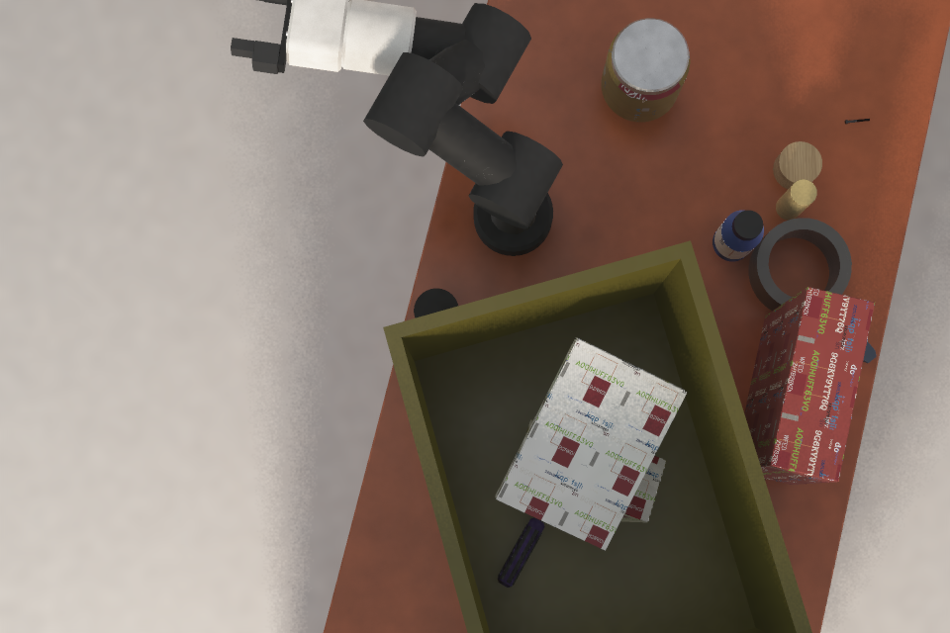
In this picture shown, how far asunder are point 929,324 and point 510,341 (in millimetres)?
924

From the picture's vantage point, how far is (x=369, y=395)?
2131 millimetres

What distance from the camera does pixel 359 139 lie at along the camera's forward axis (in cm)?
218.7

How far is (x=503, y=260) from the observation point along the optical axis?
151.4cm

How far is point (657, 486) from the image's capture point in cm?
140.6

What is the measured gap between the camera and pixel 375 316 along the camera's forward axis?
2148mm

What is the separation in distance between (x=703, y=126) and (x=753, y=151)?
0.06 m

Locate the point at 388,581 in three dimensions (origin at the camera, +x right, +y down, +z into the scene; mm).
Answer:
(-93, 283, 1468)

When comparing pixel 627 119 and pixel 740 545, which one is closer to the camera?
pixel 740 545

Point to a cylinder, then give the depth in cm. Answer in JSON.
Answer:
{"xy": [796, 199], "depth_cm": 144.2}

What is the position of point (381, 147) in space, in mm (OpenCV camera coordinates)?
(-149, -268, 2184)

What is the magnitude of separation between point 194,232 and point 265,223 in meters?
0.11

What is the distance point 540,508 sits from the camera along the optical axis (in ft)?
4.46

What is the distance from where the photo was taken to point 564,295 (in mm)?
1312

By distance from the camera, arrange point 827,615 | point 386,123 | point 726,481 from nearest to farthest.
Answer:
point 386,123 → point 726,481 → point 827,615

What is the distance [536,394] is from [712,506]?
22.3cm

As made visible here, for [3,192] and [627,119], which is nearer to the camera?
[627,119]

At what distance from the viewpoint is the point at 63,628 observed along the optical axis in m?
2.09
